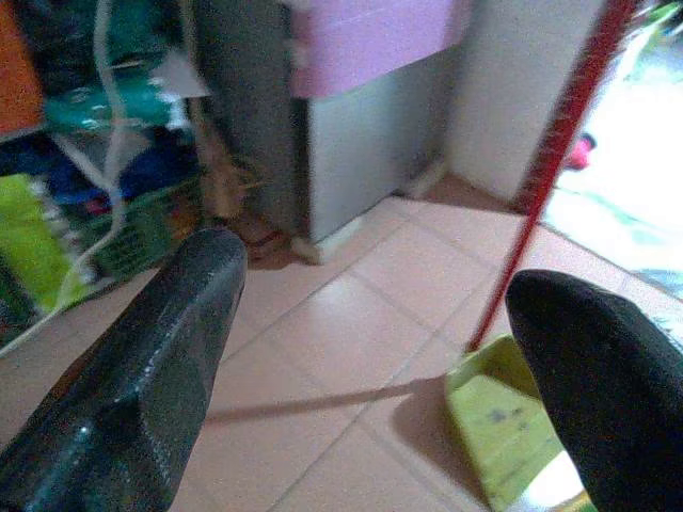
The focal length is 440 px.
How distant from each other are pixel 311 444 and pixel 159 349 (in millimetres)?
855

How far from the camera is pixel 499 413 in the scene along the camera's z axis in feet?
2.910

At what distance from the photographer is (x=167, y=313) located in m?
0.066

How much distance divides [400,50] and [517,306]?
94.1cm

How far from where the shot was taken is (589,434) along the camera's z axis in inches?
2.89

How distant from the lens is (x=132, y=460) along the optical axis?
0.192 ft

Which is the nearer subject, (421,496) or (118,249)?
(421,496)

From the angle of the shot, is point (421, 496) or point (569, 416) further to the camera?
point (421, 496)

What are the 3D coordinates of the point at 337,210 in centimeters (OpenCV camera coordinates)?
(-2.0, -11.0, 108.0)

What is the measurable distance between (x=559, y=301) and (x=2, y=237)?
0.975m

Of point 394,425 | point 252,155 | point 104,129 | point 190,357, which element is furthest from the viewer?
point 252,155

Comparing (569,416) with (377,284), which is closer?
(569,416)

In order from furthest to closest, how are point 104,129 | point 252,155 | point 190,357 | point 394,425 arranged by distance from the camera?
1. point 252,155
2. point 394,425
3. point 104,129
4. point 190,357

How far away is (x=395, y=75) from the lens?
972 mm

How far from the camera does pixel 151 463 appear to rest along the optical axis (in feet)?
0.206

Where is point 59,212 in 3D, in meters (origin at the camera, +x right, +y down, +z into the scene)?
(-0.554, -0.082, 0.833)

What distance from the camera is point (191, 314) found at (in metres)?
0.068

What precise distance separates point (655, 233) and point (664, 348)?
61.04 inches

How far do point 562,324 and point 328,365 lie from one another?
90.2 centimetres

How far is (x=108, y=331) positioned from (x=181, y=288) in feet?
0.040

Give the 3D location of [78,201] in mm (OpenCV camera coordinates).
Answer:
(-519, -105, 837)

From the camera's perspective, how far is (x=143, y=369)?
0.192ft

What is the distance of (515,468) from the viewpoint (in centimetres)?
81.6
